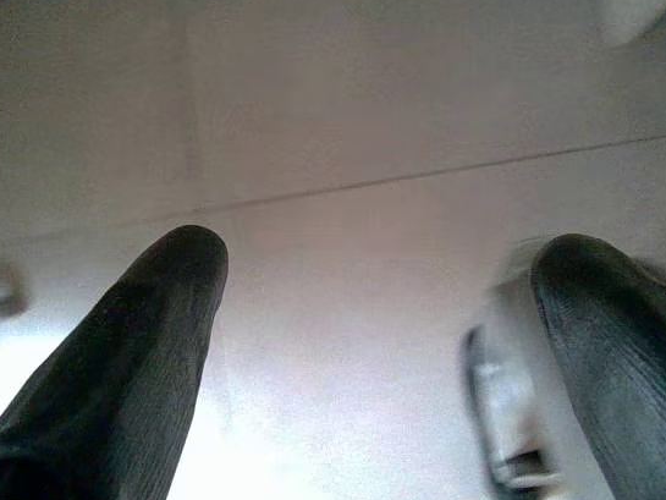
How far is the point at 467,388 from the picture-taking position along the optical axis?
52.0 cm

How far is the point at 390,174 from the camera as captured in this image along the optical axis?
54.2 cm

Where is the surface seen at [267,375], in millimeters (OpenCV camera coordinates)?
(-73, 140, 559)

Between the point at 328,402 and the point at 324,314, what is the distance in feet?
0.312

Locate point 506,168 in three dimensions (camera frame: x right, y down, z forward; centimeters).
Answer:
(18.4, -8.7, 52.6)

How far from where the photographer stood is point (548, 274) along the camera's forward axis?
0.094 metres

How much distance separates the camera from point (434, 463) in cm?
52.4

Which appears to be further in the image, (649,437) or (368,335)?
(368,335)

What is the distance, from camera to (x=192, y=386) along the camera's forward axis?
3.27 inches

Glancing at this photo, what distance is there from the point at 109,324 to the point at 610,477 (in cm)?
7.5

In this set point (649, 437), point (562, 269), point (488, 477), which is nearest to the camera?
point (649, 437)

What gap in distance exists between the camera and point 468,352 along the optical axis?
522mm

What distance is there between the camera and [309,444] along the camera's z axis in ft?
1.805

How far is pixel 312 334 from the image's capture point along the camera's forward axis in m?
0.552

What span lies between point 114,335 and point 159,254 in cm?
2.3

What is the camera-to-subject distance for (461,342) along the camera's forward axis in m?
0.524

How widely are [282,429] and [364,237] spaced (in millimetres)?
229

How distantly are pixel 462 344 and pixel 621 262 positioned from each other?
0.457 m

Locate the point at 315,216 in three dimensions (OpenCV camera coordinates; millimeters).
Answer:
(-19, -36, 553)

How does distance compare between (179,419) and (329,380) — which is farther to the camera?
(329,380)

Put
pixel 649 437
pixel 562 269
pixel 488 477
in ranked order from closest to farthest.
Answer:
pixel 649 437 < pixel 562 269 < pixel 488 477

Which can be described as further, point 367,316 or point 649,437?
point 367,316

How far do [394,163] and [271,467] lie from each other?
1.177 ft
